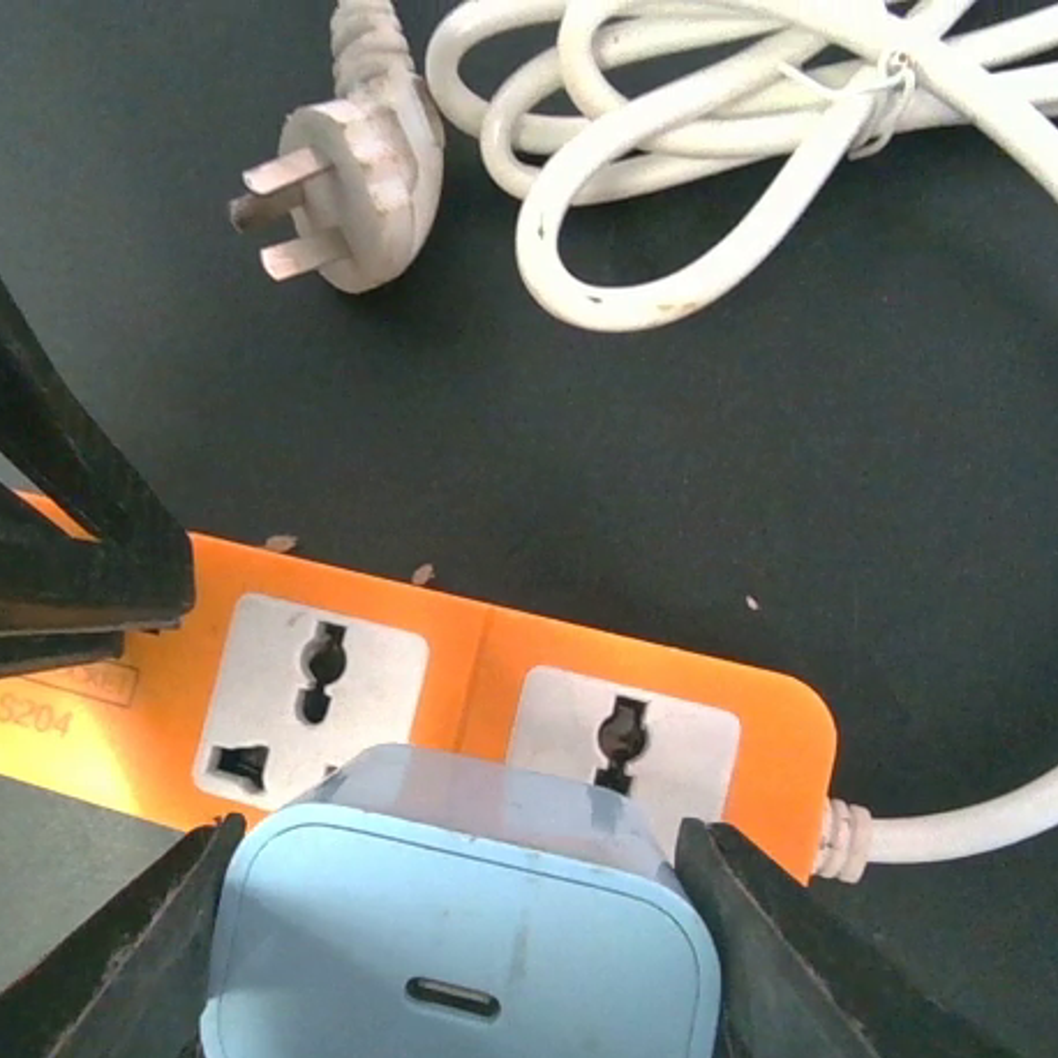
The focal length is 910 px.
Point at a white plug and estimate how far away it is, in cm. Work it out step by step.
Location: (354, 174)
Edge pixels: (289, 116), (438, 200)
Apparent size = √((438 − 289)² + (200 − 116)²) = 171 px
Physical size ≈ 3.2 cm
Distance from the camera = focal length × physical size / apparent size = 910 × 3.2 / 171 = 17.0 cm
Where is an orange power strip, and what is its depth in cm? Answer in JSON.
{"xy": [107, 733], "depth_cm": 15.0}
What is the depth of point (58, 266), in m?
0.202
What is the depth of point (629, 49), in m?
0.164
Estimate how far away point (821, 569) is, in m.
0.167
